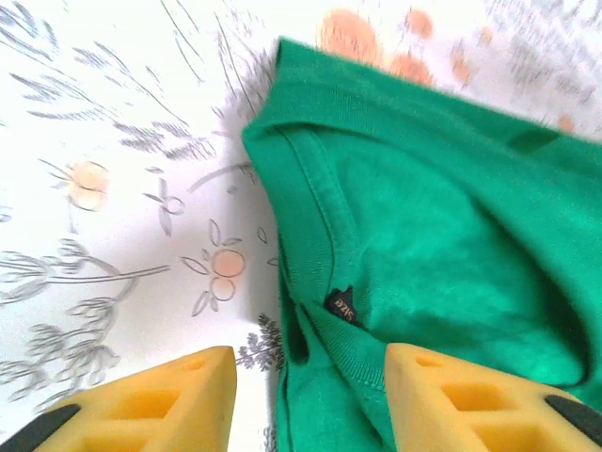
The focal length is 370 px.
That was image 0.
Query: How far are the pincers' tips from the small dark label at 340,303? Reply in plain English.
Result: Distance is 1.7 inches.
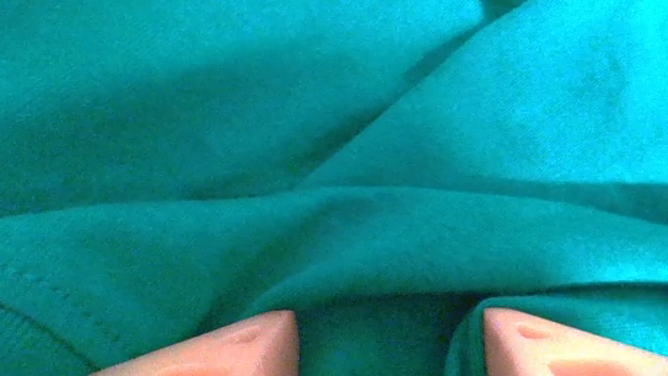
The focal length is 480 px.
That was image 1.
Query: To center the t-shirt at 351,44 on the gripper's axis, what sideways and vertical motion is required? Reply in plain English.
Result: Roughly 0.3 inches to the left and 1.9 inches up.
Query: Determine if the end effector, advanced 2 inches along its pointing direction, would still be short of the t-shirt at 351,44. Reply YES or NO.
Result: NO
